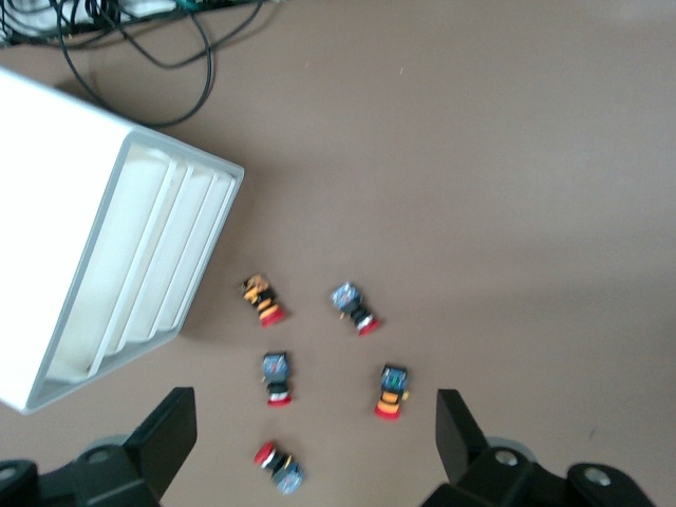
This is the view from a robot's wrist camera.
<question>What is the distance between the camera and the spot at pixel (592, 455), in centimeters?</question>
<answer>60.4</answer>
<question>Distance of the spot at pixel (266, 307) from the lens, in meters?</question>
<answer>0.618</answer>
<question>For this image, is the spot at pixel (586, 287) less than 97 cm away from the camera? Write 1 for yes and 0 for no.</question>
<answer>1</answer>
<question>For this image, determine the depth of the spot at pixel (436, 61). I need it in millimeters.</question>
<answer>585</answer>
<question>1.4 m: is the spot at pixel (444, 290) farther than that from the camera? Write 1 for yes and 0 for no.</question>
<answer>0</answer>
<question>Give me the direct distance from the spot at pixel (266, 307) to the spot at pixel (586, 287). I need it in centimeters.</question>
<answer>46.9</answer>
